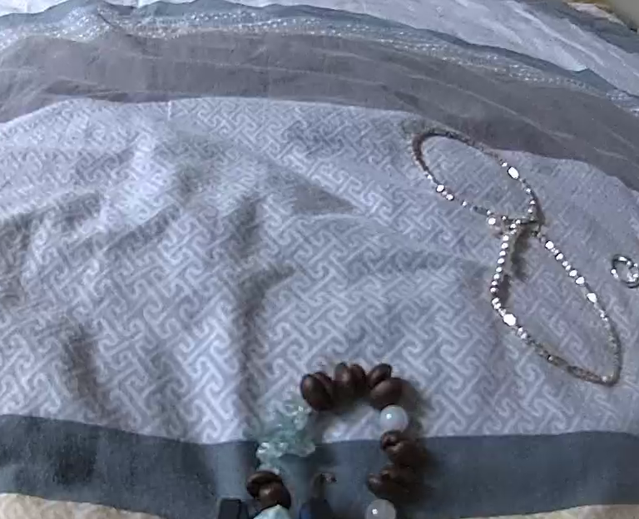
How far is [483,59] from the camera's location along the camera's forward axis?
415mm

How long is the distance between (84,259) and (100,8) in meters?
0.35

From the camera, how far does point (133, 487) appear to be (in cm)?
10.9

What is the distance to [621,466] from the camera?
135 millimetres

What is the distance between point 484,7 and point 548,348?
619mm

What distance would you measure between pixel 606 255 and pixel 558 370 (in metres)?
0.10

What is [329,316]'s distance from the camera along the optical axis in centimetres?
15.7

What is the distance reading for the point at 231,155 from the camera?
0.21 metres

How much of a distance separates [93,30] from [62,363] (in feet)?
1.06

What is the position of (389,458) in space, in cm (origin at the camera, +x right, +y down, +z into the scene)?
(1.9, 5.0, 12.3)

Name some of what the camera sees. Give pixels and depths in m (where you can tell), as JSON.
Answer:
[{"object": "striped bedspread", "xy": [32, 285], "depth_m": 0.148}, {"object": "beaded bracelet", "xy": [349, 452]}]

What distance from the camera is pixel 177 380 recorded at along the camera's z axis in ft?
0.44

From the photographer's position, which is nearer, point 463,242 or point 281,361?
point 281,361

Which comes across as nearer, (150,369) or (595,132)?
(150,369)

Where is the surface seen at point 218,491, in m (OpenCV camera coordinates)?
(-0.024, 0.056, 0.113)

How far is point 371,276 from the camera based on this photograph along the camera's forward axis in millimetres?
172

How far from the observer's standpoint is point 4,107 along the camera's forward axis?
246mm

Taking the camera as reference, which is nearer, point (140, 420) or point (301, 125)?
point (140, 420)
